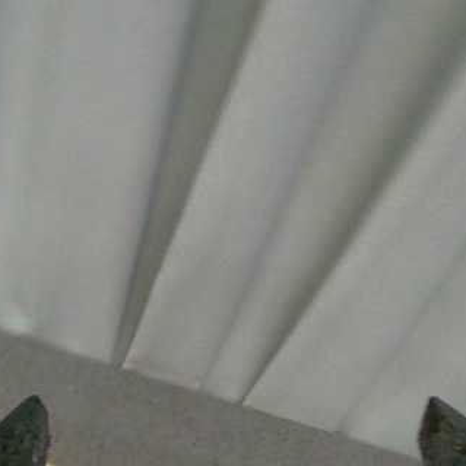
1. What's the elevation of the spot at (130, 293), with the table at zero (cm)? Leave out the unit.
9.3
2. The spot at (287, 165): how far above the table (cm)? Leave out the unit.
26.0
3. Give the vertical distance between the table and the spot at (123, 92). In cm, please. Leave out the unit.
27.0
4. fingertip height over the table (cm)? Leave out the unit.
34.5
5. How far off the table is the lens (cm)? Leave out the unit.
41.8
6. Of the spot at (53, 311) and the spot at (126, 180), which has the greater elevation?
spot at (126, 180)
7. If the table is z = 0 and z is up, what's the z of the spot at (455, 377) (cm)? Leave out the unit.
11.7
